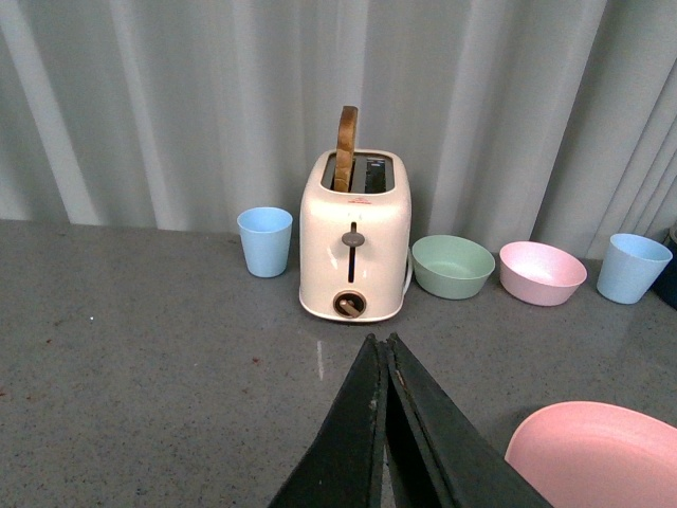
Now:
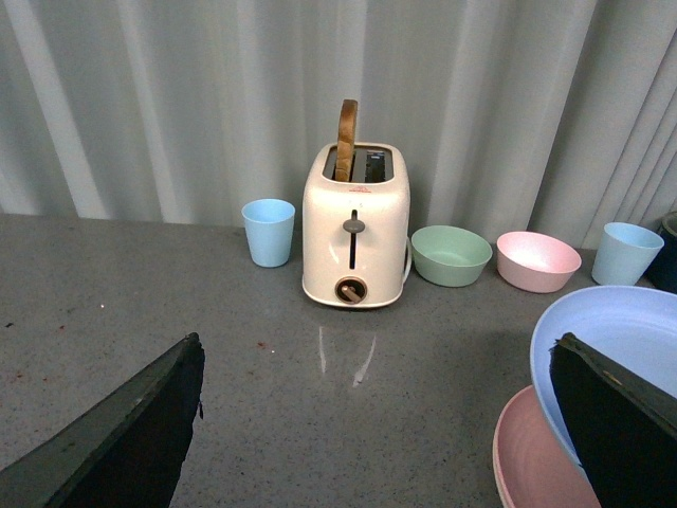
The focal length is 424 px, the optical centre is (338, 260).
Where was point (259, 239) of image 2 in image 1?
[255, 249]
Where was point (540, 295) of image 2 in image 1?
[544, 309]
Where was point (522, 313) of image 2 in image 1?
[526, 328]
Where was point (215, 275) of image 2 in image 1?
[209, 285]
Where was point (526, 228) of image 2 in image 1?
[529, 237]
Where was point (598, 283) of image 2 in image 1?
[603, 295]
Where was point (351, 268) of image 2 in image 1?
[350, 281]
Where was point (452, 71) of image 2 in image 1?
[455, 77]
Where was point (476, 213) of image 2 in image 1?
[479, 221]
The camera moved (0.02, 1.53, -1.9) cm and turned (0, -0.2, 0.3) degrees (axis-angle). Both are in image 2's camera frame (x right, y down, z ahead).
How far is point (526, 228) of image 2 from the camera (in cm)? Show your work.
Match in image 1: (529, 237)
Lens distortion: small
With the camera's turn undone = (529, 237) rotated by (0, 0.2, -0.3) degrees = (531, 236)
Parallax in y = 236 - 228 = 8 px, too small to triangulate
Depth: about 71.7 cm
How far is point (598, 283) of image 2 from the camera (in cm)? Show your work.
Match in image 1: (603, 295)
Lens distortion: small
With the camera's turn undone = (603, 295) rotated by (0, 0.2, -0.3) degrees = (605, 294)
Parallax in y = 294 - 283 = 11 px
Pixels from centre = 294 - 260 = 34 px
Depth = (focal length * move down - pixels from centre * move ahead) / parallax = (424 * 1.53 - 34 * (-1.9)) / 11 = (648.72 - (-64.6)) / 11 = 713.32 / 11 = 64.8 cm
